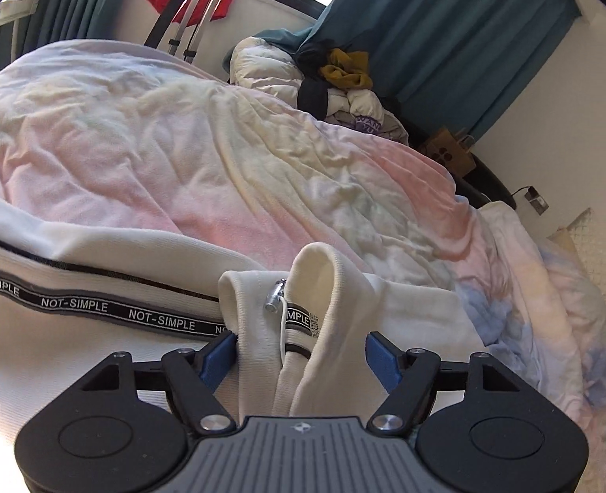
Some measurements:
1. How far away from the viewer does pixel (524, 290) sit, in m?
Roughly 0.601 meters.
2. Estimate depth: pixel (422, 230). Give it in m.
The camera is 0.457 meters from pixel (422, 230).
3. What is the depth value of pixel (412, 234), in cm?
Roughly 43.0 centimeters.
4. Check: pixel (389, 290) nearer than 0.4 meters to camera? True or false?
True.
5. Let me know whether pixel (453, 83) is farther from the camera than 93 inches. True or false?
False.
